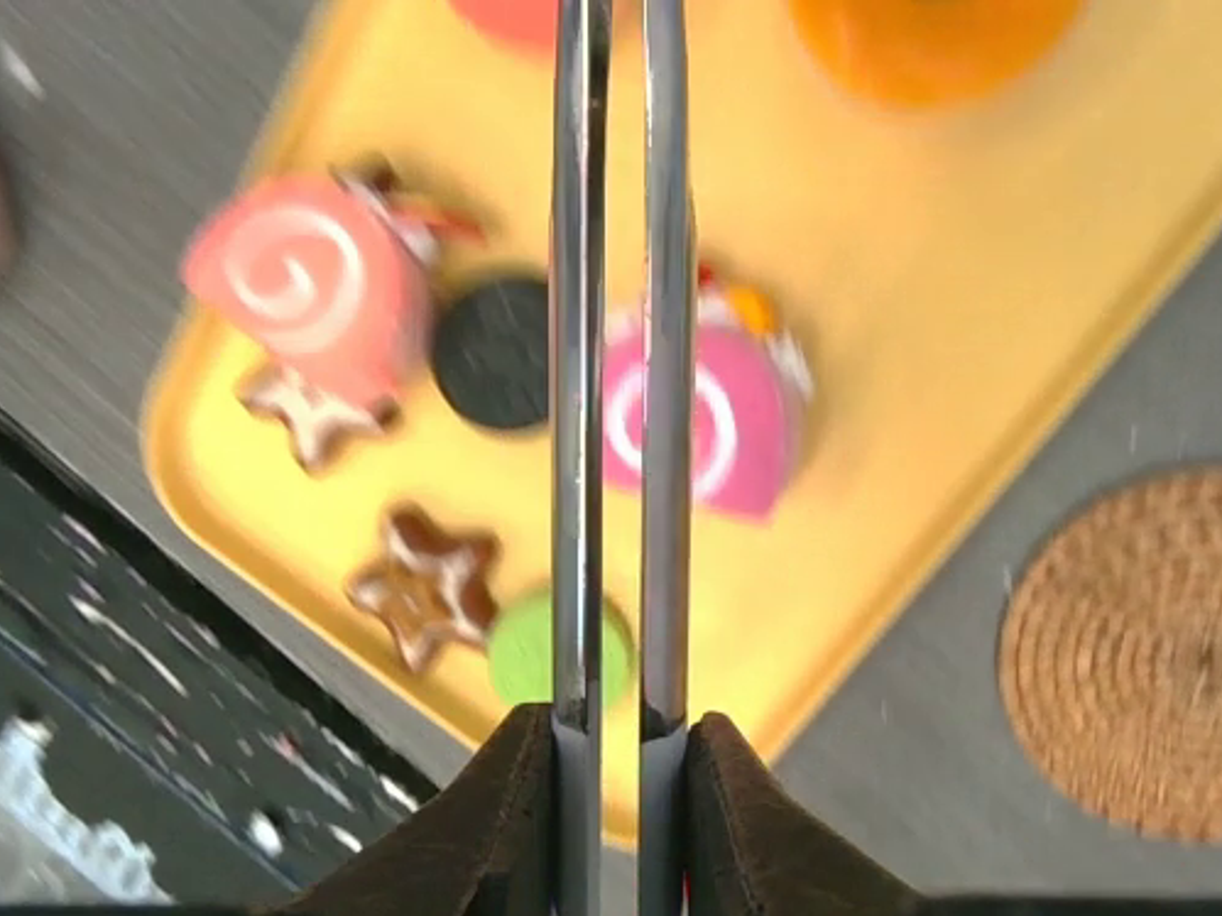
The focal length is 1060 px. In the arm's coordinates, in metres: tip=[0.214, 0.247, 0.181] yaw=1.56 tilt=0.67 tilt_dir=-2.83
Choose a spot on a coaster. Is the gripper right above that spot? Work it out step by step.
Coaster: pixel (1218, 618)
Where the gripper would land: (764, 526)
Offset right in the picture: about 0.122 m
Offset up in the picture: about -0.020 m
Picture right, in the arm's axes = (cos(yaw), sin(yaw)) = (cos(1.56), sin(1.56)) = (0.011, 1.000)
Picture up, in the arm's axes = (-sin(yaw), cos(yaw)) = (-1.000, 0.011)
Move = offset right * picture right + offset up * picture up = 0.122 * (0.011, 1.000) + (-0.020) * (-1.000, 0.011) = (0.021, 0.122) m
Goal = tip + move = (0.214, 0.247) + (0.021, 0.122) = (0.235, 0.369) m
Distance to move = sqrt(0.021^2 + 0.122^2) = 0.124 m
Lined up (within 0.02 m)? 0.124 >= 0.02, so no
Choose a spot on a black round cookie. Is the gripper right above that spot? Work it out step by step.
Black round cookie: pixel (488, 353)
Where the gripper would land: (764, 526)
Offset right in the picture: about -0.078 m
Offset up in the picture: about 0.049 m
Picture right, in the arm's axes = (cos(yaw), sin(yaw)) = (cos(1.56), sin(1.56)) = (0.011, 1.000)
Picture up, in the arm's axes = (-sin(yaw), cos(yaw)) = (-1.000, 0.011)
Move = offset right * picture right + offset up * picture up = -0.078 * (0.011, 1.000) + 0.049 * (-1.000, 0.011) = (-0.050, -0.077) m
Goal = tip + move = (0.214, 0.247) + (-0.050, -0.077) = (0.164, 0.170) m
Distance to move = sqrt((-0.050)^2 + (-0.077)^2) = 0.092 m
Lined up (within 0.02 m)? 0.092 >= 0.02, so no
